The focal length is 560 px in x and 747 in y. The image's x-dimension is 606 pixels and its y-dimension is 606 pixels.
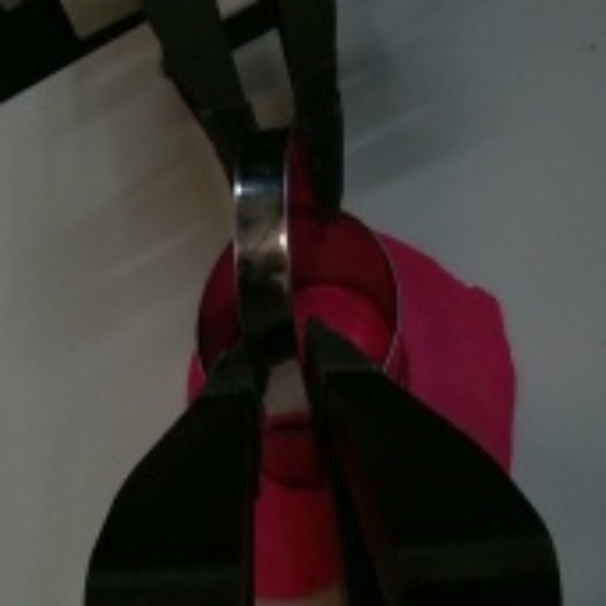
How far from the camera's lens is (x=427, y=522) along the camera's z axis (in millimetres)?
79

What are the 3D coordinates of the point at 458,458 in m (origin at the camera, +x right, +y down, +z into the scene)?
(0.026, 0.020, 0.094)

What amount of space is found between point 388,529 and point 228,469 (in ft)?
0.10

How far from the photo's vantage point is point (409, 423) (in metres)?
0.11

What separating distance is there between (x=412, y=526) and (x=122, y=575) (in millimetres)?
40

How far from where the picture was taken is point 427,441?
10.2 centimetres

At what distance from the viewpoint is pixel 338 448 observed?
0.346 ft

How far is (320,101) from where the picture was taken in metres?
0.19

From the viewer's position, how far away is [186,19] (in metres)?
0.19

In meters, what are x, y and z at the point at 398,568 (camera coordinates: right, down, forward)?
(0.013, 0.026, 0.073)

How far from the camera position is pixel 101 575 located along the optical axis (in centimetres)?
6.9

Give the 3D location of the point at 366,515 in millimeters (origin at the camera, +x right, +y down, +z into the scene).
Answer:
(10, 25, 87)

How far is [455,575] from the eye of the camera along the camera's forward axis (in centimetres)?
7.2

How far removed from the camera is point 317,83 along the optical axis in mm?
191
